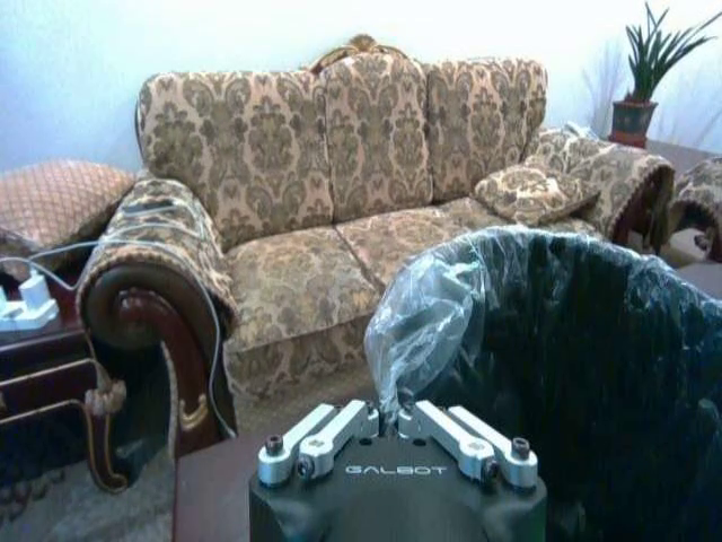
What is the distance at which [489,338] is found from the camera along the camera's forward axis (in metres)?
0.22

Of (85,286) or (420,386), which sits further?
(85,286)

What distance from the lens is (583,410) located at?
0.25 m

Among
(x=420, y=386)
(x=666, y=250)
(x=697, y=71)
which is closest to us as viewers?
(x=420, y=386)

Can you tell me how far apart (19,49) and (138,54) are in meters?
0.39

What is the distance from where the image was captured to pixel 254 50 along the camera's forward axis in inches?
67.43

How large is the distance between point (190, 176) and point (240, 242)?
0.896 feet

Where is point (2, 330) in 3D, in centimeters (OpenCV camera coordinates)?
(-97.8, 11.7, 98.4)

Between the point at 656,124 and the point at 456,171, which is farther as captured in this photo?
the point at 656,124

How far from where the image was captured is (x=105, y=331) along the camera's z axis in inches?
38.08

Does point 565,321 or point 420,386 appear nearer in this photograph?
point 420,386

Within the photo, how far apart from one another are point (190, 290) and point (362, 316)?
51.9 centimetres

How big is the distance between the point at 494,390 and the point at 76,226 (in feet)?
4.67

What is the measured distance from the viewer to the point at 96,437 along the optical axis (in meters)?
1.11

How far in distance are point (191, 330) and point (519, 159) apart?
1769mm

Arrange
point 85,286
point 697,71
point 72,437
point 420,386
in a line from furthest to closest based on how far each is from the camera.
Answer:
point 697,71 → point 72,437 → point 85,286 → point 420,386

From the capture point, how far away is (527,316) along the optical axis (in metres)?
0.24

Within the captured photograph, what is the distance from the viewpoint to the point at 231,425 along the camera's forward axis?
116.9 cm

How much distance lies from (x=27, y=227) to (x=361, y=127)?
124.1 cm

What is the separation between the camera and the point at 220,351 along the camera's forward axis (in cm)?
110.3

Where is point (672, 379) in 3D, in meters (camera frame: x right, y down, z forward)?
(0.188, 0.049, 0.222)

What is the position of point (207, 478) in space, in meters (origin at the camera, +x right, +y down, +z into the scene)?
(-0.288, 0.279, 0.661)

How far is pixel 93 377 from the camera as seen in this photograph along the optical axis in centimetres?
105.8
